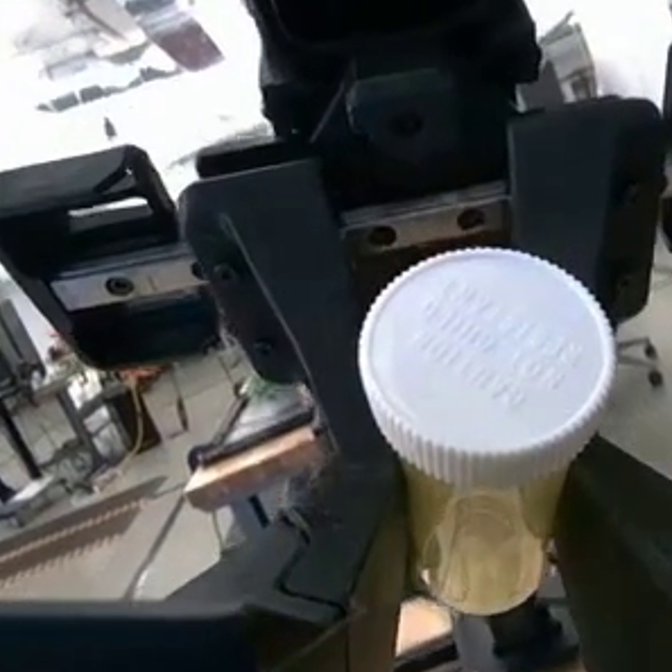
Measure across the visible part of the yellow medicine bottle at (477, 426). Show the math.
Physical size ~ 2.3 cm
Endpoints: (365, 386), (572, 461)
Size in pixels = sqrt((572 - 365)**2 + (461 - 386)**2) = 220 px
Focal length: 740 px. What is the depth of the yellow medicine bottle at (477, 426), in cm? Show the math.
Depth = focal length * physical size / size in pixels = 740 * 2.3 / 220 = 7.7 cm
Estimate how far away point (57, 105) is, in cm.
460.2
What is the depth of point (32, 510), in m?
5.086
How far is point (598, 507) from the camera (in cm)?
8.2
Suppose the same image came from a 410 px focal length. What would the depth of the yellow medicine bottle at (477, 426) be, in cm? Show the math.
Depth = focal length * physical size / size in pixels = 410 * 2.3 / 220 = 4.3 cm
